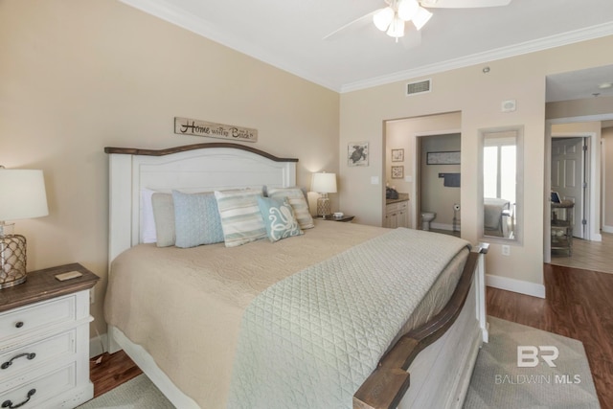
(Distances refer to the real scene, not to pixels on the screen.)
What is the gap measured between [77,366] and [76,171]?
1187mm

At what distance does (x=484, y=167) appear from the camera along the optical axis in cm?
329

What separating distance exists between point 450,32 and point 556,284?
10.1 feet

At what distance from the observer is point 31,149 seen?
172 cm

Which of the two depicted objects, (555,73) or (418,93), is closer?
(555,73)

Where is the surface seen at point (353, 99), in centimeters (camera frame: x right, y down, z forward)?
(70, -155, 420)

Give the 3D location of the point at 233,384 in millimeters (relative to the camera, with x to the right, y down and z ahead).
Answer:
(-268, 659, 1044)

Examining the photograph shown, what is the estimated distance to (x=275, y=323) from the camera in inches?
38.9

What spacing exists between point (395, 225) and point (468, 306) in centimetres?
328

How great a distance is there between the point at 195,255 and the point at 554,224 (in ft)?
17.4

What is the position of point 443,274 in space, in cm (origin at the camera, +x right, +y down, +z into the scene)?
(71, 36, 147)

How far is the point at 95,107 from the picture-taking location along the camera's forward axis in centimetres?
196

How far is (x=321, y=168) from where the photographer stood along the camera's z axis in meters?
3.99

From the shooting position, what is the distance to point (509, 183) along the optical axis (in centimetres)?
319

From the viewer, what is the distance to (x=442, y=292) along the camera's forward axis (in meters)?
1.39

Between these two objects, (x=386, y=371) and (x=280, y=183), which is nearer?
(x=386, y=371)

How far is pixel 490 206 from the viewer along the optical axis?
10.9 feet

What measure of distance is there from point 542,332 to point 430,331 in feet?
6.76

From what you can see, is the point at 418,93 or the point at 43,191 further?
the point at 418,93

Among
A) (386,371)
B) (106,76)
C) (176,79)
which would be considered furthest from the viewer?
(176,79)

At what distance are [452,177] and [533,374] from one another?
206 inches

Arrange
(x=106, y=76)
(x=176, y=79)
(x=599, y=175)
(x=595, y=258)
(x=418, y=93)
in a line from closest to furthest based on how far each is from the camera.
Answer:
(x=106, y=76) < (x=176, y=79) < (x=418, y=93) < (x=595, y=258) < (x=599, y=175)

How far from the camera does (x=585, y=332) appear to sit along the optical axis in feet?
7.54
